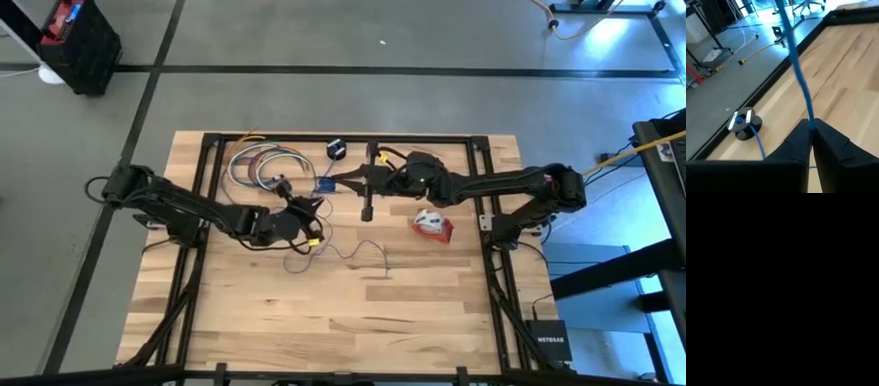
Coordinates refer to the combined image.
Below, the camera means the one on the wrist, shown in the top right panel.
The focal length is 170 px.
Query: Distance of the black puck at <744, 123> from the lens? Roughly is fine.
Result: 14 inches
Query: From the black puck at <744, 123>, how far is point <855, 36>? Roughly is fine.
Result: 15 inches
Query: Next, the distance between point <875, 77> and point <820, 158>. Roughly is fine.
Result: 13 inches
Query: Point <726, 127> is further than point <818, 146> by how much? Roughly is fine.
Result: 13 inches
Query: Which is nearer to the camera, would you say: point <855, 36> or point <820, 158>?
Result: point <820, 158>
